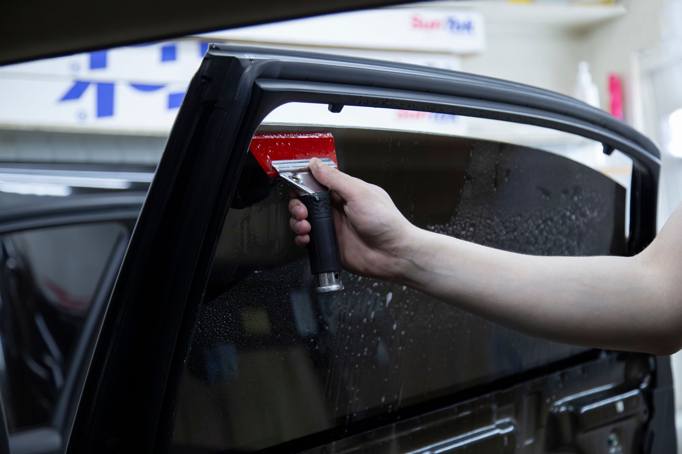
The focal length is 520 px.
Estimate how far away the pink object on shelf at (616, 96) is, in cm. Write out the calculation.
Opposite edges: (614, 72), (617, 118)
Actual size ≈ 22.8 cm
Size in pixels = √((617 − 614)² + (118 − 72)²) = 46 px
Distance from the camera = focal length × actual size / size in pixels = 520 × 22.8 / 46 = 257.7 cm
